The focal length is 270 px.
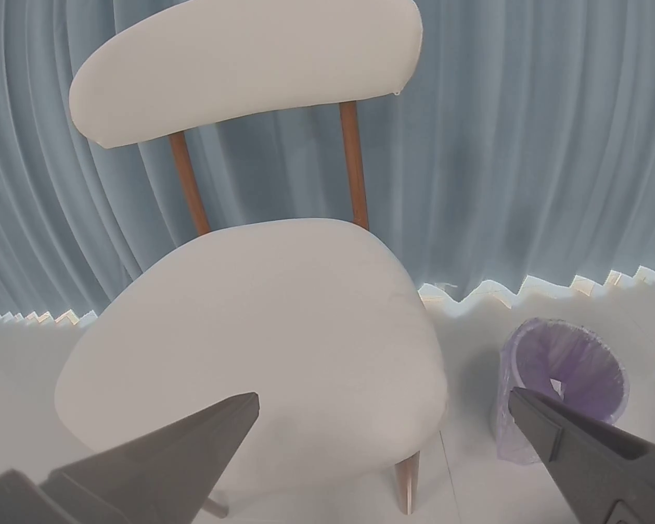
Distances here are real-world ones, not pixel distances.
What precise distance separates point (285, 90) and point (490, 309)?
0.829 metres

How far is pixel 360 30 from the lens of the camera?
0.257 metres

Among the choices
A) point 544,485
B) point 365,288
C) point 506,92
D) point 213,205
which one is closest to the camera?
point 365,288

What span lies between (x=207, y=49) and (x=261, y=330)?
1.219 feet

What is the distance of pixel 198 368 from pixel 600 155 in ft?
3.236

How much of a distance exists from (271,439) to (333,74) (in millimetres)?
400

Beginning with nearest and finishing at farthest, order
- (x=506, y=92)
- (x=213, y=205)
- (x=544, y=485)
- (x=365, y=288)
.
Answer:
(x=365, y=288), (x=544, y=485), (x=506, y=92), (x=213, y=205)

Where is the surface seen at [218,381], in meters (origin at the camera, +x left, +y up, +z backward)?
(0.102, -0.106, -0.229)

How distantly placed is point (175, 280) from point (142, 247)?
1.587 ft

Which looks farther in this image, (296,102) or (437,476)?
(437,476)

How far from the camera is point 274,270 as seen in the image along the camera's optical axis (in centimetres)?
33.4

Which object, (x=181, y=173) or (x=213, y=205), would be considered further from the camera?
(x=213, y=205)

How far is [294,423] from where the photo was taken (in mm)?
186

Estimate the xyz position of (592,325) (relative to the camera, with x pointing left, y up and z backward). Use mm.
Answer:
(-849, -214, -595)

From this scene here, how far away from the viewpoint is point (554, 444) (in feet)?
0.169

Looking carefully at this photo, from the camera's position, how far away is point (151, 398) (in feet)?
0.730

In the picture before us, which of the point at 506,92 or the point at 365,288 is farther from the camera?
the point at 506,92

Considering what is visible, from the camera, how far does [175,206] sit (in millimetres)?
634

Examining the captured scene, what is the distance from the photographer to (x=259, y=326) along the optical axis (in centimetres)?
26.9

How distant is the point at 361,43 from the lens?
26.7cm

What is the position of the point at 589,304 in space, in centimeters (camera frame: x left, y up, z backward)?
(-91.6, -15.5, -66.5)

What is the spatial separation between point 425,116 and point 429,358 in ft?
1.812

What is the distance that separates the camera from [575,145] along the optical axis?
1.706 ft
